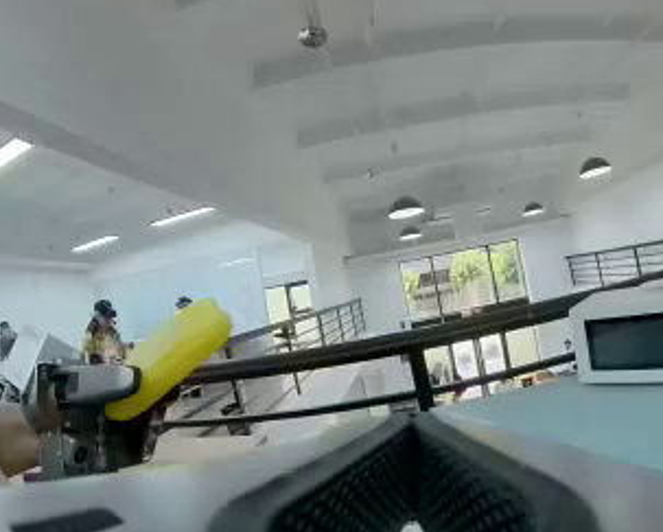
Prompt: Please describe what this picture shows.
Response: A gripper holds an elongated yellow object in a bright room with dark railings, hanging lamps, large windows and people in the background.

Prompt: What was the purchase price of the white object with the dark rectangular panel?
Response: The photo cannot show that.

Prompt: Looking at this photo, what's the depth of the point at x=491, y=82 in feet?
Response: Somewhere near 12.0 ft.

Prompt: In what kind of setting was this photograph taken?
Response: It was taken indoors, in a spacious room with white walls and a high ceiling.

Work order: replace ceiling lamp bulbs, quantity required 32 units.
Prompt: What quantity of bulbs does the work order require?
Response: The work order requires 32 units.

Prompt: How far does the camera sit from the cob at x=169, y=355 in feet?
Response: The camera is 0.9 ft from the cob at x=169, y=355.

